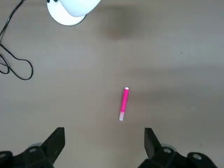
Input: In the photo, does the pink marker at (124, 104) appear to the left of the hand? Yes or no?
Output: No
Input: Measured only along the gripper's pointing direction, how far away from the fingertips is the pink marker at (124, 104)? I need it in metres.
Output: The pink marker at (124, 104): 0.361 m.
